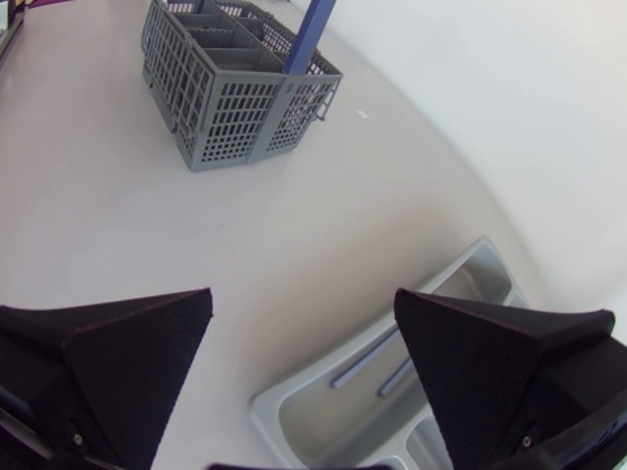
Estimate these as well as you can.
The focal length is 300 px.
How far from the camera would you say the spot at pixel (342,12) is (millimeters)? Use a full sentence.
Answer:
The range from the camera to the spot at pixel (342,12) is 757 millimeters.
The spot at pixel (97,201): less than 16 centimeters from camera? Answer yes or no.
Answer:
no
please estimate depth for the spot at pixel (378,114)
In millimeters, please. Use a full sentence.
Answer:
From the lens, the spot at pixel (378,114) is about 549 millimeters away.
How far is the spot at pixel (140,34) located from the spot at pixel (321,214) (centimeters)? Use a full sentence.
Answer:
Taking depth into account, the spot at pixel (140,34) and the spot at pixel (321,214) are 46.0 centimeters apart.
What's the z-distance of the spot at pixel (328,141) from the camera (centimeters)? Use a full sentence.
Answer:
From the lens, the spot at pixel (328,141) is about 40.9 centimeters away.
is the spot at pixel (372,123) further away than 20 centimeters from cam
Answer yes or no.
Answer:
yes
